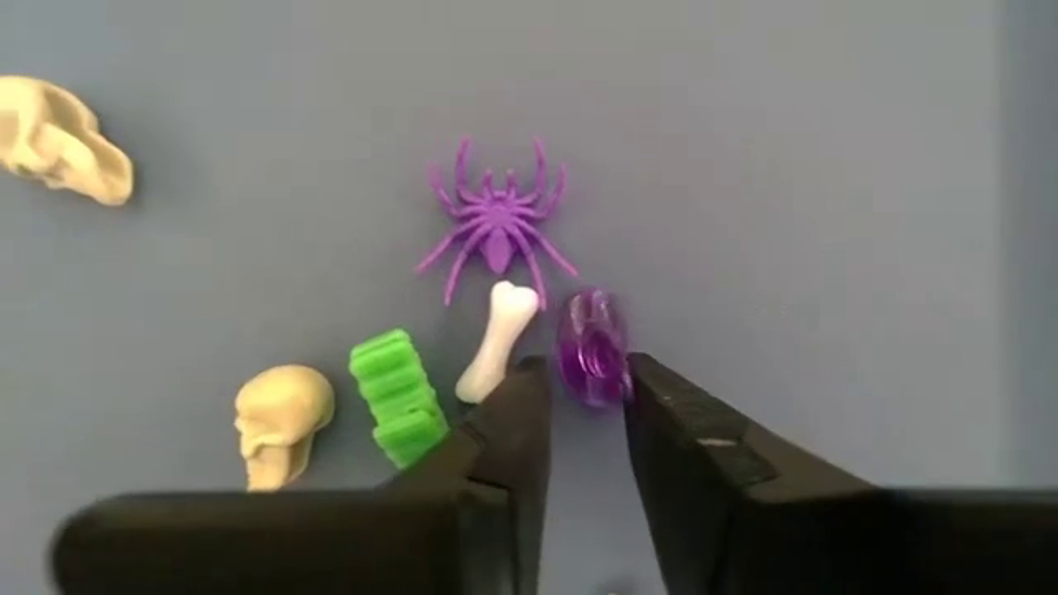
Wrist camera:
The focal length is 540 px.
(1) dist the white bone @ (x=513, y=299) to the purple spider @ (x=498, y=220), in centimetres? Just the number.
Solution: 1.5
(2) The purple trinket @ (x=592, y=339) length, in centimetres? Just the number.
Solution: 2.3
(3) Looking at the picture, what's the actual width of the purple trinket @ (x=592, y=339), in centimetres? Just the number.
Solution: 1.3
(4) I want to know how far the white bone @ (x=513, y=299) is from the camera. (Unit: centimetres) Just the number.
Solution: 10.3
